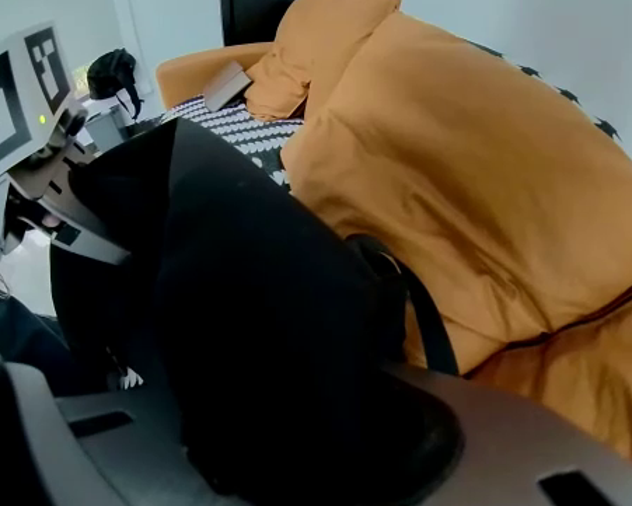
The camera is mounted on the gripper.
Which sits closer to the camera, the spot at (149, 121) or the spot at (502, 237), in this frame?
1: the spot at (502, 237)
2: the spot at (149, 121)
1
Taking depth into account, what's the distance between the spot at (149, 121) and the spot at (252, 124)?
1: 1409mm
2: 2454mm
1
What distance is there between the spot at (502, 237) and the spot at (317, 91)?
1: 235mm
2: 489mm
2
